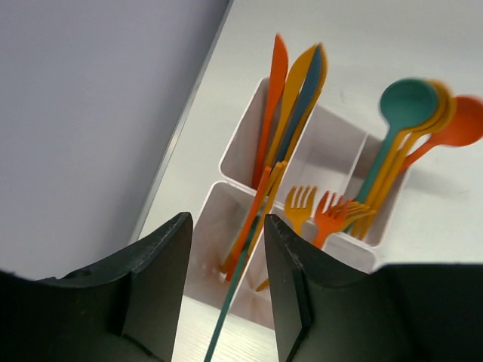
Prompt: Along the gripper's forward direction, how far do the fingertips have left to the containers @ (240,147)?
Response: 109 millimetres

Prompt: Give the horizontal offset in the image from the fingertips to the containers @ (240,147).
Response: Right: 7 millimetres

